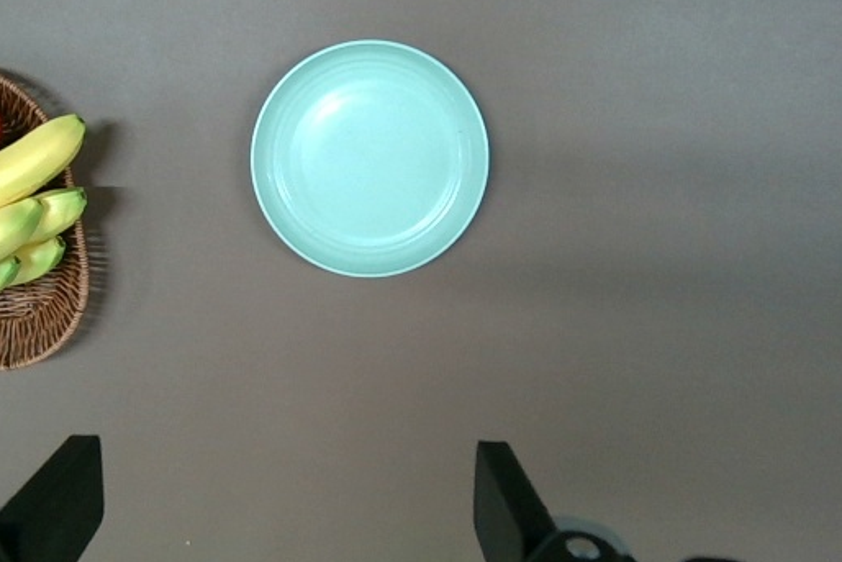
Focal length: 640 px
Question: Ignoring the half of the frame that the part of the brown wicker basket at (5, 330) is missing from, which half remains to look at, left or right?
Answer: Left.

Question: The brown wicker basket at (5, 330) would linger in the frame longest under a pan in which direction, left or right?
Answer: Left.

